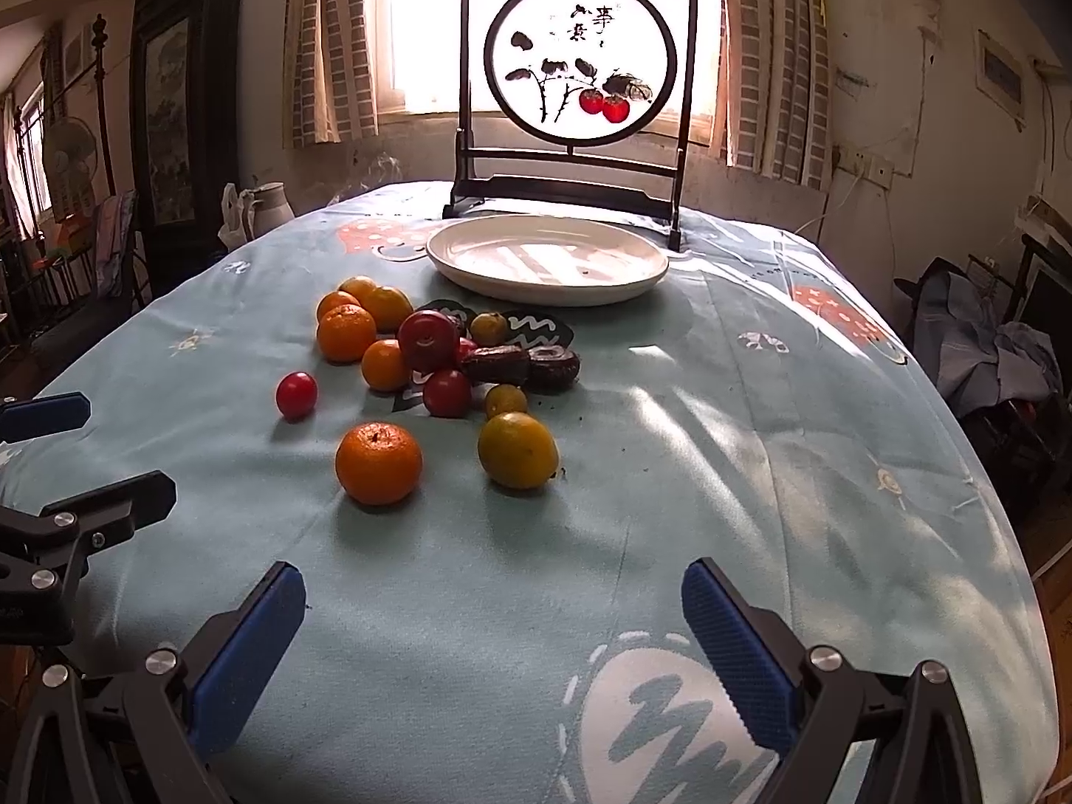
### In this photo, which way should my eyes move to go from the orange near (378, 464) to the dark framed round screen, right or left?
right

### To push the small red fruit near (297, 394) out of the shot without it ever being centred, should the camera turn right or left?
right

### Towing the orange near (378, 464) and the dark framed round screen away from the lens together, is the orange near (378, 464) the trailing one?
yes

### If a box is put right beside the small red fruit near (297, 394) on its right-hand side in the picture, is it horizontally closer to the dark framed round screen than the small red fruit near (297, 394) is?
yes

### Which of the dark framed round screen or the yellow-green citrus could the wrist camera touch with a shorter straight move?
the yellow-green citrus

